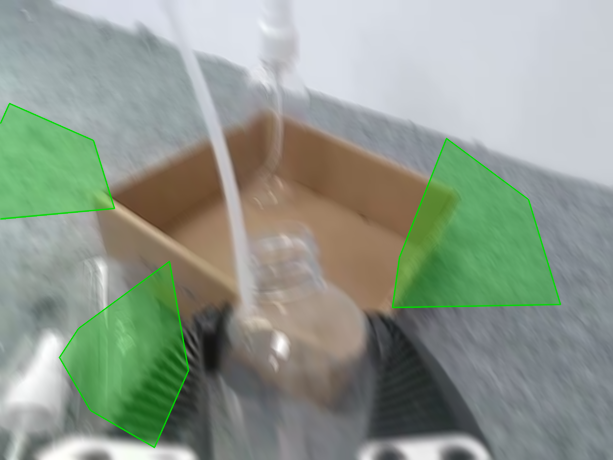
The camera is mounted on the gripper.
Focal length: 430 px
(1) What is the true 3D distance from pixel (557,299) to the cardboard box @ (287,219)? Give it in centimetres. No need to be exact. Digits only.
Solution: 20
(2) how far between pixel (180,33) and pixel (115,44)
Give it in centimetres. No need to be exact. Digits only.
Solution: 8
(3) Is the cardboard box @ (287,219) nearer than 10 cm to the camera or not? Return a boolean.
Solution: false
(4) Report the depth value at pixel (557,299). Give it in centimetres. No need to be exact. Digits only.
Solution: 30
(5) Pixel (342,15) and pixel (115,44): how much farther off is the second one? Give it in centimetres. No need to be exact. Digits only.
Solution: 8
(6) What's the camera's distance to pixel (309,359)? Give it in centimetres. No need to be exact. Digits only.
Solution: 10
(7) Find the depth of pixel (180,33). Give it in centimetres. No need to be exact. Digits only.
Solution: 51
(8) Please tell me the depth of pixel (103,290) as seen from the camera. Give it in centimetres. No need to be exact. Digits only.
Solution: 25
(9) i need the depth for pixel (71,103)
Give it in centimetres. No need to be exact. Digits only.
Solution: 39
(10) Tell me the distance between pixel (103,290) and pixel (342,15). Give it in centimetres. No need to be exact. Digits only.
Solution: 34
